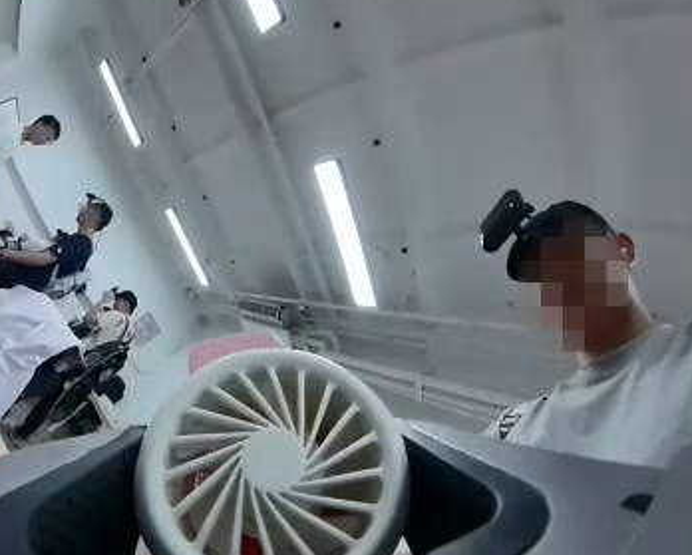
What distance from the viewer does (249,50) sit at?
262.8cm

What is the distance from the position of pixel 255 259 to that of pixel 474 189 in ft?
9.616

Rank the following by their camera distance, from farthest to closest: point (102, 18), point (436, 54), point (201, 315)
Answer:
point (201, 315) > point (102, 18) > point (436, 54)

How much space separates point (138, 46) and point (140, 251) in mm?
3181

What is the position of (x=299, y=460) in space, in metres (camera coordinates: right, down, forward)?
(-0.011, 0.051, 0.076)

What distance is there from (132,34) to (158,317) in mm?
4545

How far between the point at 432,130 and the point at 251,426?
2.819 m

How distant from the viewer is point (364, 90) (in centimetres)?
248.7

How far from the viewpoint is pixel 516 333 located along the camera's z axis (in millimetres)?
2767

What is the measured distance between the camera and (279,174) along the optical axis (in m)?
3.135

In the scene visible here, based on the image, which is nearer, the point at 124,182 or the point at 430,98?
the point at 430,98

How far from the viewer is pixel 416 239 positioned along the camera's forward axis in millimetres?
3081

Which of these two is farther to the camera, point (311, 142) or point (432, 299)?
point (432, 299)

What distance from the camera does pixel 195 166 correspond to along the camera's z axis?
3742mm

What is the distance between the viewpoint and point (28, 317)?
0.730 m

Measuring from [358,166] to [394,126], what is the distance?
0.530 meters

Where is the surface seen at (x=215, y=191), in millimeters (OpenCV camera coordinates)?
(-1772, -1221, 3822)

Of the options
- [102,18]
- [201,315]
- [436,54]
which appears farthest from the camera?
[201,315]

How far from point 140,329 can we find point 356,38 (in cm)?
509.3

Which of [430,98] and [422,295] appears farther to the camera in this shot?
[422,295]

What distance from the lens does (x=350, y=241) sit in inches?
93.16

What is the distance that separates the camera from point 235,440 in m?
0.075

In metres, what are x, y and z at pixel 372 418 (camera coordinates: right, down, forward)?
(0.009, 0.041, 0.086)
